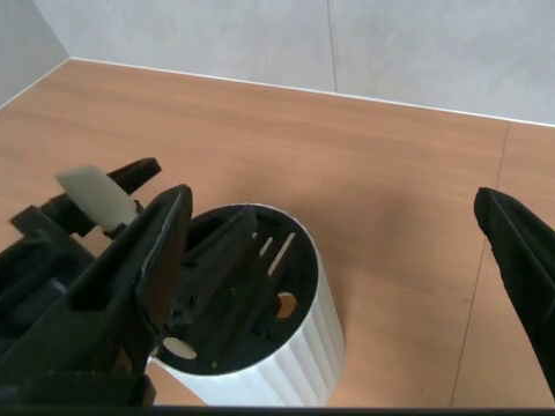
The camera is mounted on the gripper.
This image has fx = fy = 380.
[request] Which object, pixel (294, 158) or pixel (412, 384), has more distance to the camera? Format: JSON
[reply] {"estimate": "pixel (294, 158)"}
[request] Quick one: pixel (337, 188) or pixel (448, 294), which is farther out from the camera? Format: JSON
[reply] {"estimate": "pixel (337, 188)"}
[request] Where along the depth axis is pixel (309, 61), counting from the camera, in meters? Format: JSON
[reply] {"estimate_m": 0.717}
[request] Could you work out the distance between pixel (200, 42) and pixel (117, 296), in meters? Format: JSON
[reply] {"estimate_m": 0.833}
[request] As seen in the photo, which lies farther from the camera: pixel (117, 296) or pixel (200, 42)? Format: JSON
[reply] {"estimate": "pixel (200, 42)"}
[request] Measure pixel (294, 158) to pixel (448, 294), straight line. In meters, please. Format: JSON
[reply] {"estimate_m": 0.354}
[request] distance from pixel (337, 188) to pixel (309, 61), in meters? Format: JSON
[reply] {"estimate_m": 0.272}
